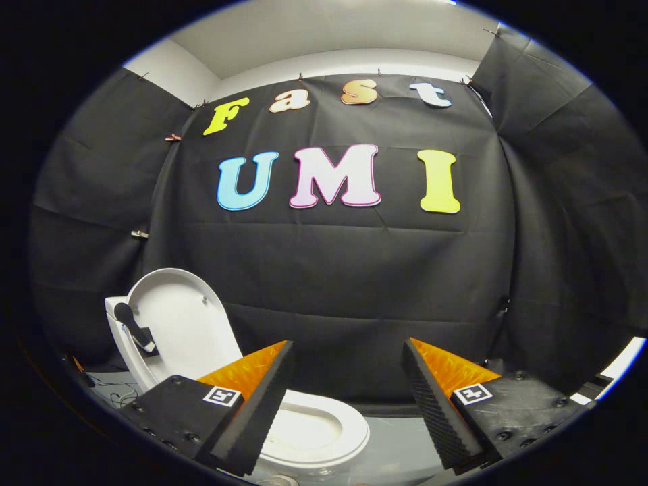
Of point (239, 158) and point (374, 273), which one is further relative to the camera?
point (239, 158)

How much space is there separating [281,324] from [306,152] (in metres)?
0.857

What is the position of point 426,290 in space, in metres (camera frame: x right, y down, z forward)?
(0.361, 0.194, 0.710)

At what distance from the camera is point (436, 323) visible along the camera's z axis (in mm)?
673

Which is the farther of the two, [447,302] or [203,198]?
[203,198]

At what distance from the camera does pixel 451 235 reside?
72.8cm

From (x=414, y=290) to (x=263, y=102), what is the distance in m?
1.491

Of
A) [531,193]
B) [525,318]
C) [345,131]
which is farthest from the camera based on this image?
[345,131]

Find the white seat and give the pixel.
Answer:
[312,428]

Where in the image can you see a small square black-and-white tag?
(222,395)

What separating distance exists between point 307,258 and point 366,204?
1.079 feet

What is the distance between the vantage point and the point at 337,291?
784 mm

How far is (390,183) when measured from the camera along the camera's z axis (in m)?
0.826

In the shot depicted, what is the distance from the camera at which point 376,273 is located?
76.5 centimetres

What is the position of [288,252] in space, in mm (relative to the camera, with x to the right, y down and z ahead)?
(-140, 43, 859)

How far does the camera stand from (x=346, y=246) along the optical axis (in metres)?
0.812

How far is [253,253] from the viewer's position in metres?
0.895

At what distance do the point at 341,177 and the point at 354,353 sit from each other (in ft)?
2.619

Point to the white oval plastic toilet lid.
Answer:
(183, 324)

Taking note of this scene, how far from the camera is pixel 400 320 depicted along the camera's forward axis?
2.322 feet
